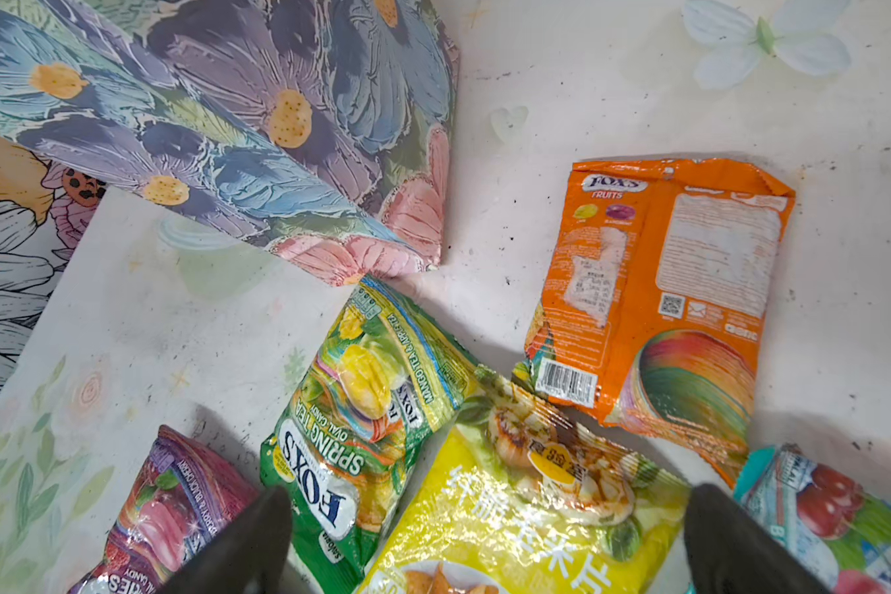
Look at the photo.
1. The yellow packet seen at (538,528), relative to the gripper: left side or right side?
Right.
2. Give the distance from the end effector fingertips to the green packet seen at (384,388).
203 millimetres.
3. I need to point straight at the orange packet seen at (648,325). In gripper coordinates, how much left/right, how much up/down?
Right: 83 millimetres; down: 50 millimetres.
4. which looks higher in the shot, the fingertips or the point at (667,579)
The fingertips.
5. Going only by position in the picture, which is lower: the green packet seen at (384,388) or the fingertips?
The fingertips.
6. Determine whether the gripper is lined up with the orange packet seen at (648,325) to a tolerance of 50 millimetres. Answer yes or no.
No.
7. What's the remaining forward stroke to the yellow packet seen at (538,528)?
79 millimetres.
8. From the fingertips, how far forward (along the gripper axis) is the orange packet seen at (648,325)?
133 millimetres.
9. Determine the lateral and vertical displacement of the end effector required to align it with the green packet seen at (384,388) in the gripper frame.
Left: 69 millimetres; down: 113 millimetres.
